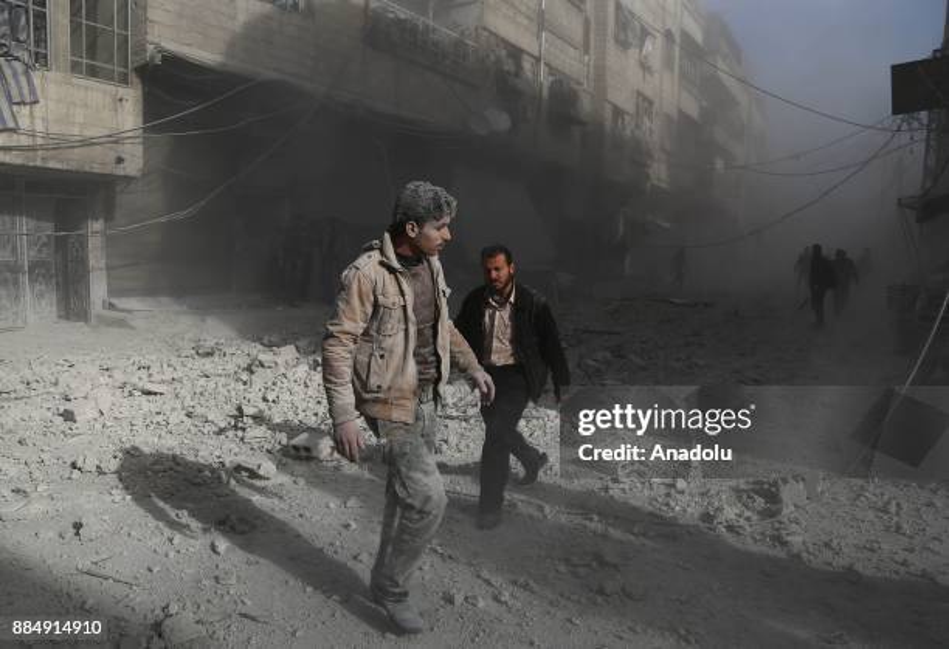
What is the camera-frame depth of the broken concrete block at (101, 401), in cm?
551.2
